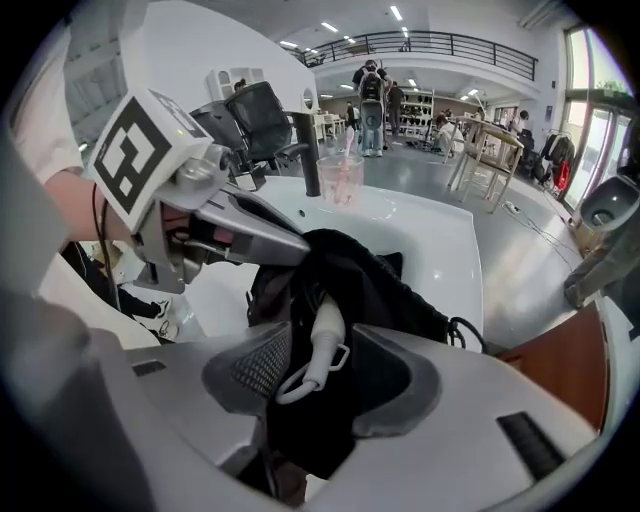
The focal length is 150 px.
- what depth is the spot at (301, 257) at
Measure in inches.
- Around 5.2in.
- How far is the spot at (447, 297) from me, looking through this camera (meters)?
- Around 0.143m.
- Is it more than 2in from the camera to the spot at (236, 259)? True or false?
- True.
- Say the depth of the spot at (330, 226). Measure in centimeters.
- Around 31.9cm.
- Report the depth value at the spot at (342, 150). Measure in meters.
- Around 2.628m.
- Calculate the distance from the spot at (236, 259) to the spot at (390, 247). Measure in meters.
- Around 0.239m.
